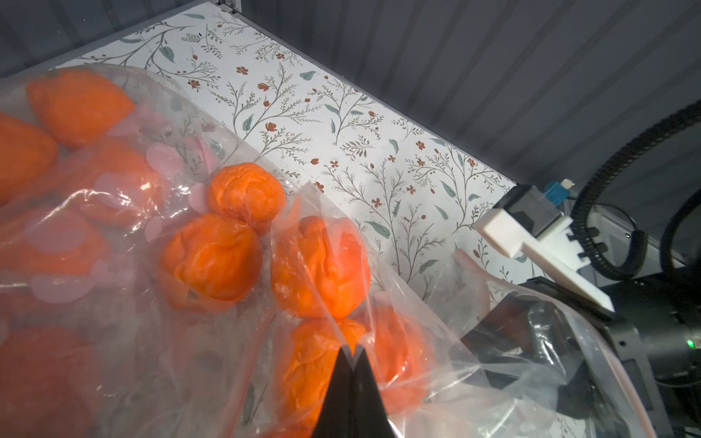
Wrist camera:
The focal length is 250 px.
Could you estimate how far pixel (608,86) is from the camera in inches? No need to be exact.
14
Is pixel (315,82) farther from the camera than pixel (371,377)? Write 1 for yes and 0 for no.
1
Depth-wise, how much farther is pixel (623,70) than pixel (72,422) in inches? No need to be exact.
7
